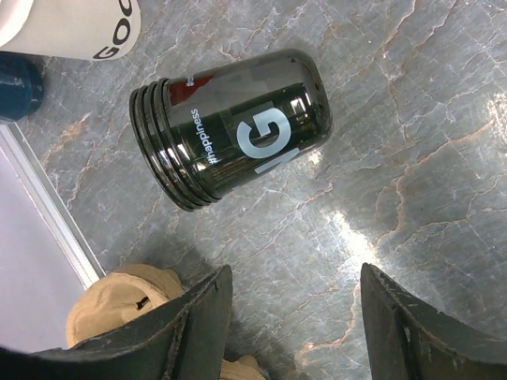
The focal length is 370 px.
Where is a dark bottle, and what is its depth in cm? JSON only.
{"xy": [214, 128], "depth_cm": 21.3}
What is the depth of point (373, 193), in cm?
28.6
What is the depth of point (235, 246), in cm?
31.6
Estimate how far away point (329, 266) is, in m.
0.307
